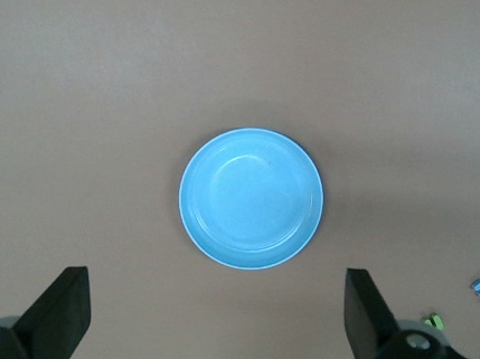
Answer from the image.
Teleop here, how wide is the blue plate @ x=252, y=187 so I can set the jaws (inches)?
7.8 in

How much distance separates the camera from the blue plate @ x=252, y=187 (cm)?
61.9 cm

